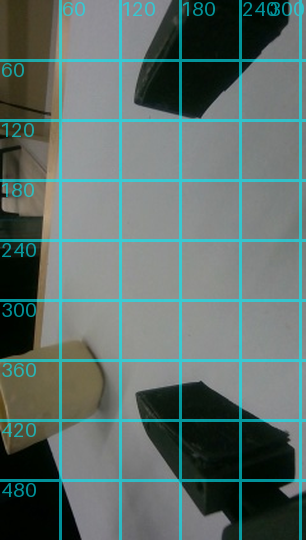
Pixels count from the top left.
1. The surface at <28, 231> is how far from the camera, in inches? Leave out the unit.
75.2
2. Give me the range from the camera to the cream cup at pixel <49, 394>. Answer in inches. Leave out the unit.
11.8
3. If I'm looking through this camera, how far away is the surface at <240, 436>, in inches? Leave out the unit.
2.5
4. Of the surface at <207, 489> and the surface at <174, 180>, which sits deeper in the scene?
surface at <174, 180>
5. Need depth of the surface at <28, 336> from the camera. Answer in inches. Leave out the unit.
51.9
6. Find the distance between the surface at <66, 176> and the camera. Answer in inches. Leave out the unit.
14.5
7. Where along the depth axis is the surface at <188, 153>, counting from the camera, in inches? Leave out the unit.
7.7
